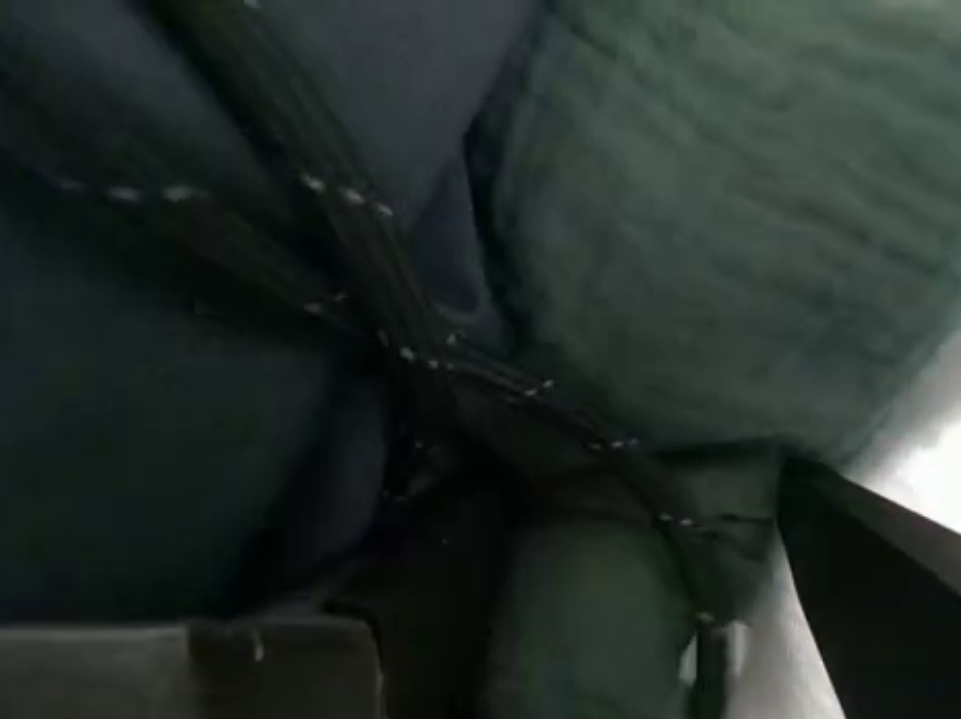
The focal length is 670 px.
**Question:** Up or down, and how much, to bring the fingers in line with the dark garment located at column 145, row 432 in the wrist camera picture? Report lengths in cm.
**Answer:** Around 2.9 cm up, I think.

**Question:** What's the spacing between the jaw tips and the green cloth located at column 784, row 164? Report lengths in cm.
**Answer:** It measures 5.4 cm.

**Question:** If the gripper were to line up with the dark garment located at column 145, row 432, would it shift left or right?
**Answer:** Confirmed: left.

